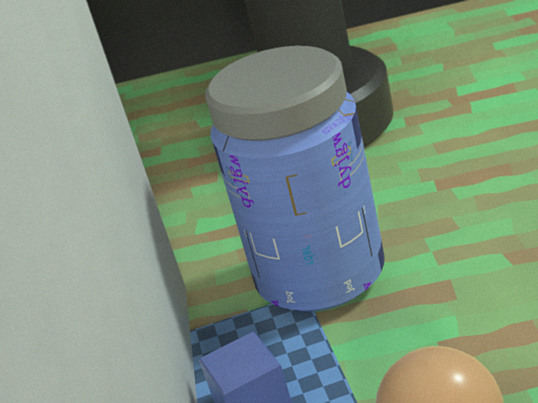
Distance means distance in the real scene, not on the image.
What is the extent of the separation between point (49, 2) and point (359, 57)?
0.907ft

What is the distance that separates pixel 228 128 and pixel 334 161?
0.04 meters

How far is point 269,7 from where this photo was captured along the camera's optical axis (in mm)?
472

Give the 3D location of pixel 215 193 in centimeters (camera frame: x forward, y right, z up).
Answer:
(50.1, -2.9, 0.4)

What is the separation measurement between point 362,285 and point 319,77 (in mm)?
95

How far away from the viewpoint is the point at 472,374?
29.1 cm

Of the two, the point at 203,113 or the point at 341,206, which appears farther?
the point at 203,113

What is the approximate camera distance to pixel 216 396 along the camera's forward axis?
1.145ft

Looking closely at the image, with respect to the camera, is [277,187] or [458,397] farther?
[277,187]

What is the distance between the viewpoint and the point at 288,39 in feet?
1.57

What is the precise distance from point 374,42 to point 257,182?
294mm

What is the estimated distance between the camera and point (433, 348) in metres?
0.30

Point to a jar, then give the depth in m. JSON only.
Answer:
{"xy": [297, 176], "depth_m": 0.351}

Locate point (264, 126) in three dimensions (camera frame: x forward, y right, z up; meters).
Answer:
(0.342, -0.002, 0.028)

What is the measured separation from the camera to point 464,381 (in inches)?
11.36

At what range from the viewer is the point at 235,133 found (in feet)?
1.15

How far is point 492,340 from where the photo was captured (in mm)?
359

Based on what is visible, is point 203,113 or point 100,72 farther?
point 203,113
